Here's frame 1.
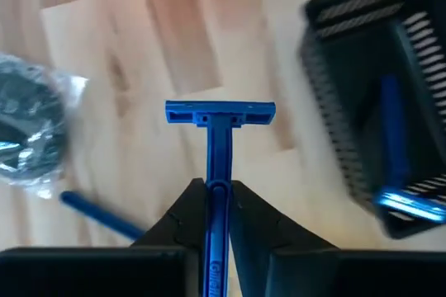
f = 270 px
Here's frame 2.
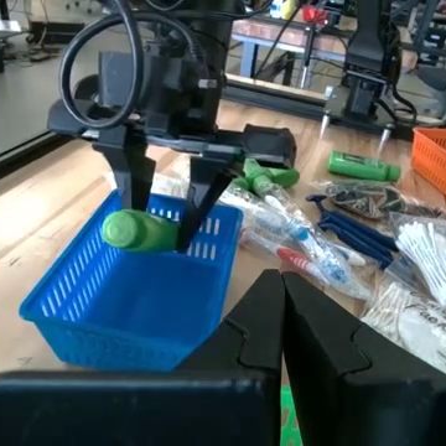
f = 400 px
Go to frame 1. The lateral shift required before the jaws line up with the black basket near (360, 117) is 133 millimeters right.
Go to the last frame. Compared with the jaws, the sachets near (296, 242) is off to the right.
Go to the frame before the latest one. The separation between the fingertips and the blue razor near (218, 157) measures 21 millimeters.
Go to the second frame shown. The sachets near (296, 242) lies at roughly 389 millimeters from the camera.
